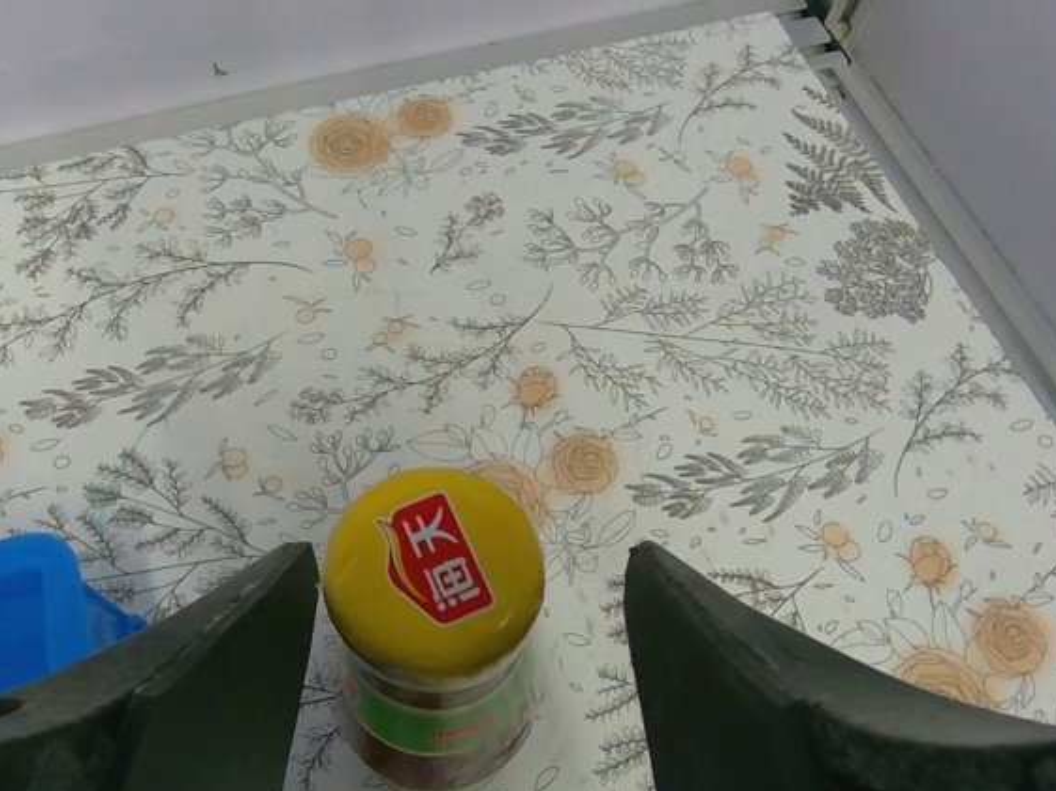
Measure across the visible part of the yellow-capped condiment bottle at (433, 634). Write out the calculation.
True size ≈ 2.7 cm
Edges: (341, 634), (528, 634)
Apparent size = 528 − 341 = 187 px
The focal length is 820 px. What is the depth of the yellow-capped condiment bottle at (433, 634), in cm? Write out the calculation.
Distance from the camera = focal length × true size ÷ apparent size = 820 × 2.7 ÷ 187 = 11.8 cm
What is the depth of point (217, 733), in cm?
9.3
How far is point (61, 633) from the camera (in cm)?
21.8
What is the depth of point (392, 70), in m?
0.434
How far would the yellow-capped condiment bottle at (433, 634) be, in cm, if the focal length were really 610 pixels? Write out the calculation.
Distance from the camera = focal length × true size ÷ apparent size = 610 × 2.7 ÷ 187 = 8.8 cm
